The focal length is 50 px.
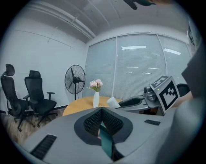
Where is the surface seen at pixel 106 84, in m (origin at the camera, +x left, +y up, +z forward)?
(-0.074, -0.054, 1.216)

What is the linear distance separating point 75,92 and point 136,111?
150.3 cm

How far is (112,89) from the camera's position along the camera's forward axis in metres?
1.11

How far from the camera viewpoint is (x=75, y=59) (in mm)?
1551

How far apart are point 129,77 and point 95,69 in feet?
3.15

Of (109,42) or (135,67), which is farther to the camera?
(109,42)

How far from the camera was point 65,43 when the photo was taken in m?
1.13

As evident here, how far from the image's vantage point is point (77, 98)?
5.459 feet

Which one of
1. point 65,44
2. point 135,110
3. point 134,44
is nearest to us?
point 135,110

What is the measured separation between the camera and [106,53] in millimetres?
1239

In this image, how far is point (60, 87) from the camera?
1.25 m

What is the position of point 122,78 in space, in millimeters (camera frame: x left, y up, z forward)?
(-410, 67, 1027)

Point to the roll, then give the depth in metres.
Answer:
[112,102], 0.158 metres

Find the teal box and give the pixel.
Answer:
(106, 142)

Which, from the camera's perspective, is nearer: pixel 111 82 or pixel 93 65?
pixel 111 82

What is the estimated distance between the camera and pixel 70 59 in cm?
139.6

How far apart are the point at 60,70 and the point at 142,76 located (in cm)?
214.4

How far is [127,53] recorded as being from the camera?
3.175 ft

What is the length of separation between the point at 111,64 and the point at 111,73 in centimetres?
23.1
